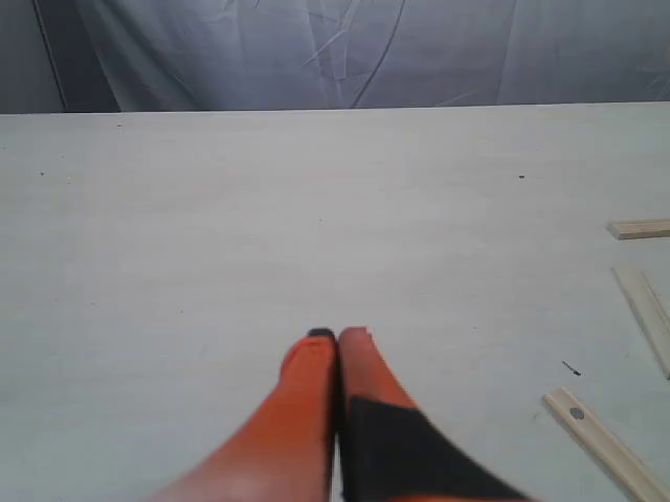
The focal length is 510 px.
(1) So how far away from us is point (201,331) in this picture?
Solution: around 0.352 m
(2) So how far away from us is point (85,23) in this picture?
Solution: around 0.840 m
(3) So how far away from us is point (478,287) in this picture?
Solution: around 0.395 m
